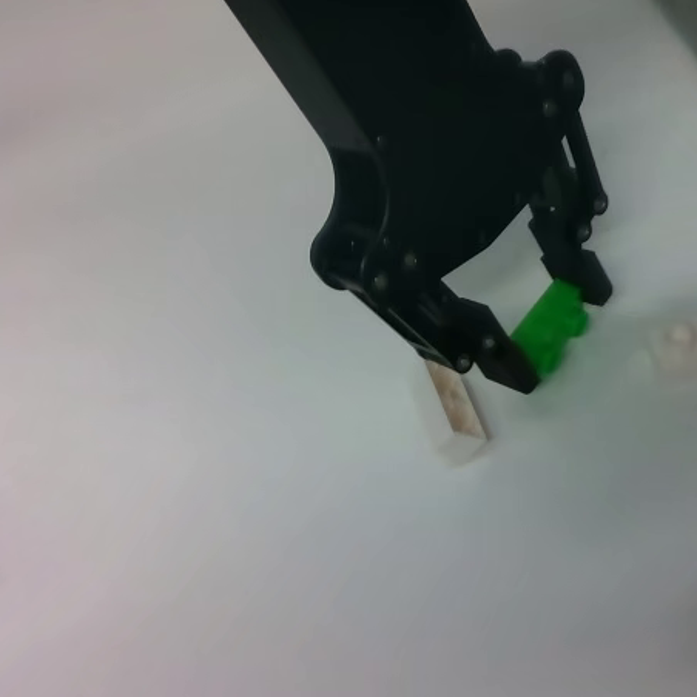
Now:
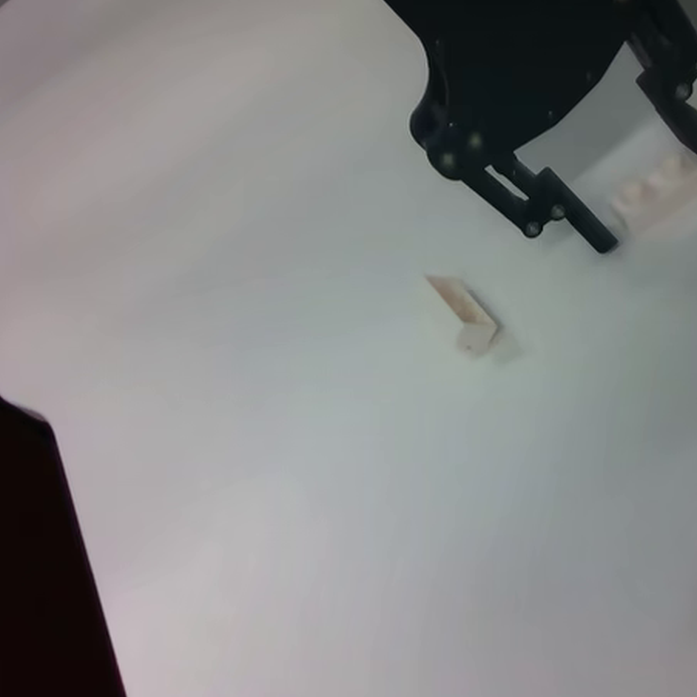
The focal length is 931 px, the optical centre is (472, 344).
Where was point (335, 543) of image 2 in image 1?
[236, 637]
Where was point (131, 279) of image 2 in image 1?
[82, 215]
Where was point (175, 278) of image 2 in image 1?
[132, 233]
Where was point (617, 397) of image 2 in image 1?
[601, 578]
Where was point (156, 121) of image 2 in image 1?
[159, 30]
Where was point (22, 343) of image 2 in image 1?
out of view
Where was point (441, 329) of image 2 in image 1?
[422, 416]
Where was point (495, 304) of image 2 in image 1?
[490, 410]
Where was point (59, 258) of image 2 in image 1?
[5, 156]
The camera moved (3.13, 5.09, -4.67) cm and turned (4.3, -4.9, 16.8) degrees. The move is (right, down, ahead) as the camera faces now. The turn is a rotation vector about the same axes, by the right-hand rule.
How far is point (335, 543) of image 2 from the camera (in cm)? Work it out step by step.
Same point in image 1: (236, 637)
Lens distortion: small
With the camera's turn undone = (236, 637) rotated by (-4.3, 4.9, -16.8) degrees = (418, 756)
Disparity in y = 756 − 543 = 213 px
Pixels from centre = 756 − 344 = 412 px
Depth = (focal length × move down − pixels from centre × move ahead) ÷ disparity = (931 × 5.09 − 412 × (-4.67)) ÷ 213 = (4738.79 − (-1924.04)) ÷ 213 = 6662.83 ÷ 213 = 31.3 cm
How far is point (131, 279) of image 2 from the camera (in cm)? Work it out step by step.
Same point in image 1: (82, 215)
Lens distortion: small
With the camera's turn undone = (82, 215) rotated by (-4.3, 4.9, -16.8) degrees = (163, 390)
Disparity in y = 390 − 279 = 111 px
Pixels from centre = 390 − 344 = 46 px
Depth = (focal length × move down − pixels from centre × move ahead) ÷ disparity = (931 × 5.09 − 46 × (-4.67)) ÷ 111 = (4738.79 − (-214.82)) ÷ 111 = 4953.61 ÷ 111 = 44.6 cm
